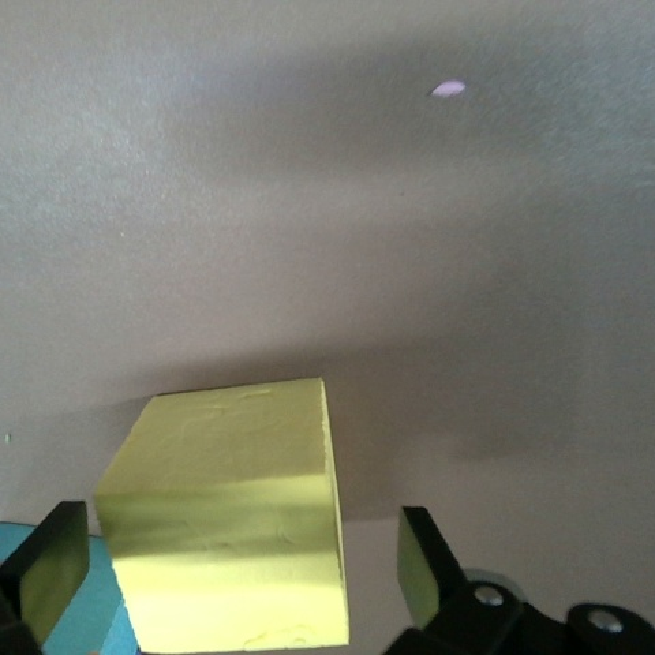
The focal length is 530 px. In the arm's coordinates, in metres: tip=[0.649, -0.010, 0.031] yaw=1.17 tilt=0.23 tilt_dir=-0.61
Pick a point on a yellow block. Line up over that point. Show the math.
Yellow block: at (234, 546)
Going straight down, the gripper lands at: (244, 533)
Gap right in the picture ≈ -0.001 m
Gap up in the picture ≈ 0.012 m (as if seen from straight overhead; perspective puts the point's pixel below the landing spot)
Picture right, in the arm's axes = (cos(yaw), sin(yaw)) = (cos(1.17), sin(1.17)) = (0.390, 0.921)
Picture up, in the arm's axes = (-sin(yaw), cos(yaw)) = (-0.921, 0.390)
Move = gap right · picture right + gap up · picture up = -0.001 · (0.390, 0.921) + 0.012 · (-0.921, 0.390) = (-0.011, 0.004) m
New position = tip + move = (0.649, -0.010) + (-0.011, 0.004) = (0.638, -0.006) m
Distance to move = √((-0.011)² + 0.004²) = 0.012 m
Lined up before the move (within 0.02 m)? 0.012 < 0.02, so yes
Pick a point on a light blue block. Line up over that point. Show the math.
Light blue block: at (90, 609)
Going straight down, the gripper lands at: (244, 533)
Gap right in the picture ≈ -0.058 m
Gap up in the picture ≈ -0.041 m
Picture right, in the arm's axes = (cos(yaw), sin(yaw)) = (cos(1.17), sin(1.17)) = (0.390, 0.921)
Picture up, in the arm's axes = (-sin(yaw), cos(yaw)) = (-0.921, 0.390)
Move = gap right · picture right + gap up · picture up = -0.058 · (0.390, 0.921) + (-0.041) · (-0.921, 0.390) = (0.015, -0.069) m
New position = tip + move = (0.649, -0.010) + (0.015, -0.069) = (0.664, -0.079) m
Distance to move = √(0.015² + (-0.069)²) = 0.071 m
Lined up before the move (within 0.02 m)? 0.071 ≥ 0.02, so no
